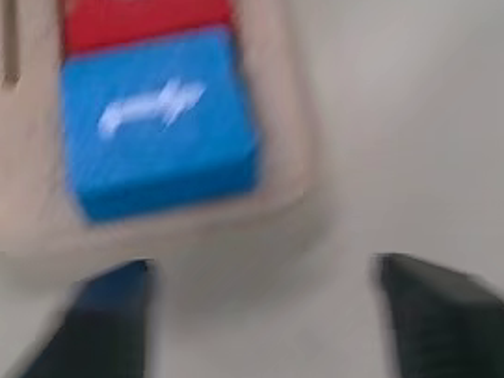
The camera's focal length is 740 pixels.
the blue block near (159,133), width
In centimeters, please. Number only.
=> 3.2
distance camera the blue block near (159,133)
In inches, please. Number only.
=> 5.0
